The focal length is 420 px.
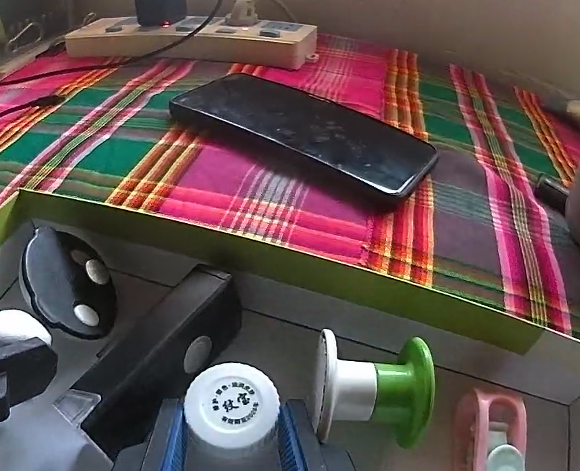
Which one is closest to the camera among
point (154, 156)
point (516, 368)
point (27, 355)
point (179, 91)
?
point (27, 355)

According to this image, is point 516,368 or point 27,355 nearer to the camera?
point 27,355

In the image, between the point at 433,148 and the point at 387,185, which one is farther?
the point at 433,148

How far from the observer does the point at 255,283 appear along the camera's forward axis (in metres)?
0.140

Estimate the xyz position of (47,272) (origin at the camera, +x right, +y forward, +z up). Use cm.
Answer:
(-7.9, 12.2, -1.0)

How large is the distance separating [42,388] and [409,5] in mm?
487

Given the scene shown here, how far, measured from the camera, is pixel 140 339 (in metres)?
0.110

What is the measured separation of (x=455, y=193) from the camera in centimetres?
22.7

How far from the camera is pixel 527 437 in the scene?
0.122 m

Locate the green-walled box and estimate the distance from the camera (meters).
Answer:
(266, 265), 0.135 meters

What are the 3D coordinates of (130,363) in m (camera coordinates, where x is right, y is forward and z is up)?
(-0.042, 0.103, -0.034)

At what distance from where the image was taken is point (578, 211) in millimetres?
196

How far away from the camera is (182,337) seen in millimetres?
114

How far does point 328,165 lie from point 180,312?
0.407ft

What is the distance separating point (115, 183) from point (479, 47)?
0.419 metres

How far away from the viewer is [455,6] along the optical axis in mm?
399

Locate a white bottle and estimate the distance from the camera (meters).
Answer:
(231, 409), 0.105 meters

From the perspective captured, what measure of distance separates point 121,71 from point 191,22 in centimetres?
9.1

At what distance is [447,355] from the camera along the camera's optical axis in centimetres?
13.4
